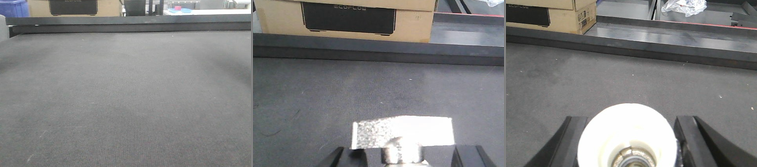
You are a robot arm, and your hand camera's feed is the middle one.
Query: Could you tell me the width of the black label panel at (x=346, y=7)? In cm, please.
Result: 7.4 cm or so.
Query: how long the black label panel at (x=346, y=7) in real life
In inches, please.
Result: I'd say 9.8 in.
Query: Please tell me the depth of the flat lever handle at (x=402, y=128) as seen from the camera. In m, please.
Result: Roughly 0.105 m.
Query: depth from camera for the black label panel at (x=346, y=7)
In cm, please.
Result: The camera is 65.8 cm from the black label panel at (x=346, y=7).
